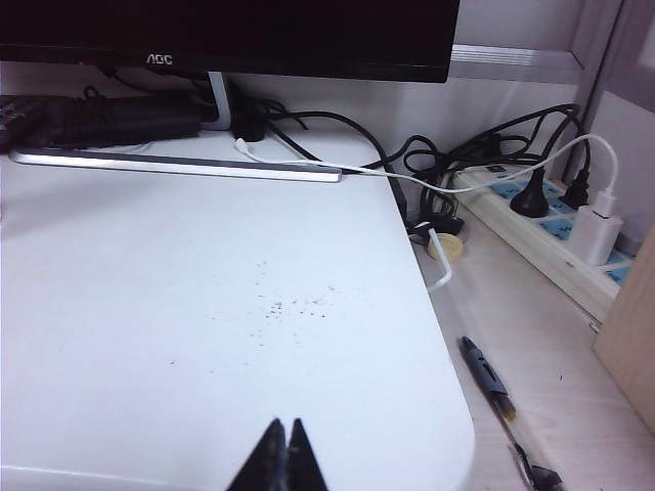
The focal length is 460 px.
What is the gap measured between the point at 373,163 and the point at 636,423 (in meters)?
0.308

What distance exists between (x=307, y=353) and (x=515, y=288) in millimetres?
236

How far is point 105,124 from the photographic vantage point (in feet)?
1.544

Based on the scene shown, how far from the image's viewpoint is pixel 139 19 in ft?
1.364

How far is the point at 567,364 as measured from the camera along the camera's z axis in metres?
0.333

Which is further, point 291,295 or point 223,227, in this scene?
point 223,227

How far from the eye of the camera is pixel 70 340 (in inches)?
9.84

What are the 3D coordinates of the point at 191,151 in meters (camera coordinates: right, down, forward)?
(-0.147, -0.096, 0.486)

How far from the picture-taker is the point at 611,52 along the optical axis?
1.743 feet

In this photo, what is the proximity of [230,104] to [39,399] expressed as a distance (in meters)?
0.377

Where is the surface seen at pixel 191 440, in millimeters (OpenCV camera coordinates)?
(-62, 86, 204)

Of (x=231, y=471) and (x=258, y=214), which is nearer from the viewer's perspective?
(x=231, y=471)

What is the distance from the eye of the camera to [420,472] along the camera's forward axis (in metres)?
0.198

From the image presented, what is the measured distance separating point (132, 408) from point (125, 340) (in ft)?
0.158

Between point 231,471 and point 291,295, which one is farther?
point 291,295

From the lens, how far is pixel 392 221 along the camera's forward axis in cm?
38.6

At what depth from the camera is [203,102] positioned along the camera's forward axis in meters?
0.527

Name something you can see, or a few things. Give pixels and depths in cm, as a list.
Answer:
- power strip (558, 219): 45.4 cm
- pen (488, 376): 30.6 cm
